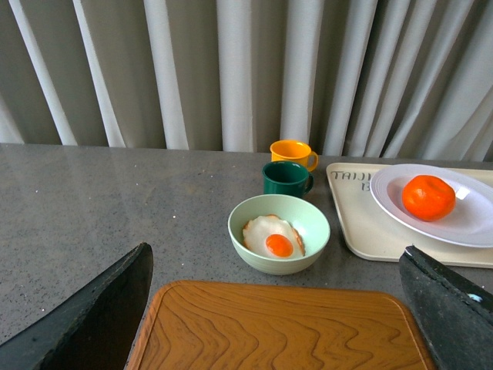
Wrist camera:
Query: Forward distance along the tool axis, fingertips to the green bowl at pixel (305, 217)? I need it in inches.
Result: 11.2 inches
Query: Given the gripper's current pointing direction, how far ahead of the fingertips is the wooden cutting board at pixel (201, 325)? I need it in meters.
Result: 0.131 meters
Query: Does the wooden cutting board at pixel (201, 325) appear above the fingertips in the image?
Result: no
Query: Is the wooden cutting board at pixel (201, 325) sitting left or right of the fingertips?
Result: left
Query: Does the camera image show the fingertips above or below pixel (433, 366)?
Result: above
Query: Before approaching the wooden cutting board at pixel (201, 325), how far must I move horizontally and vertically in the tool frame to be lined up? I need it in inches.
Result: 2.2 inches to the left, 8.5 inches down
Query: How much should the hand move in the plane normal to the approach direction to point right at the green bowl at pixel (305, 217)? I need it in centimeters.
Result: 7.7 centimeters to the right, 18.7 centimeters down
